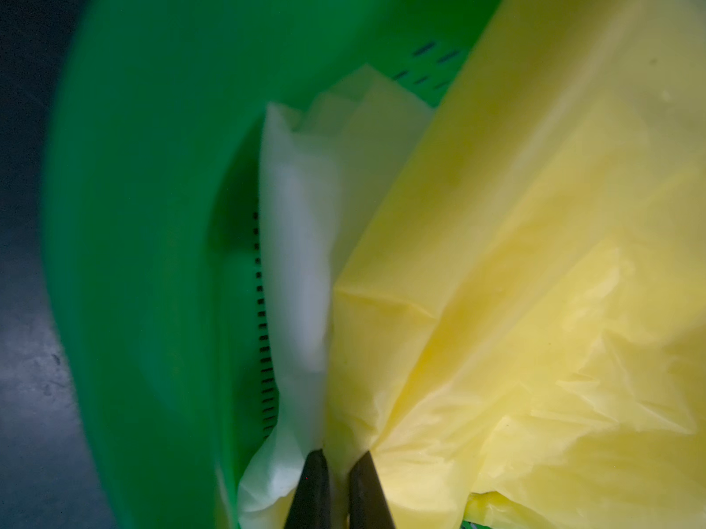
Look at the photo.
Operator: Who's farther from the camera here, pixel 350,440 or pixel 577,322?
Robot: Pixel 577,322
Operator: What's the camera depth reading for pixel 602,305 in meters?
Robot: 0.117 meters
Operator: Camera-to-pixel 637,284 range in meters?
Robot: 0.114 meters
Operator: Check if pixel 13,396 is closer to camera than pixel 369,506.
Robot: No
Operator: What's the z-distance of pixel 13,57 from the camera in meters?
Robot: 0.084 meters
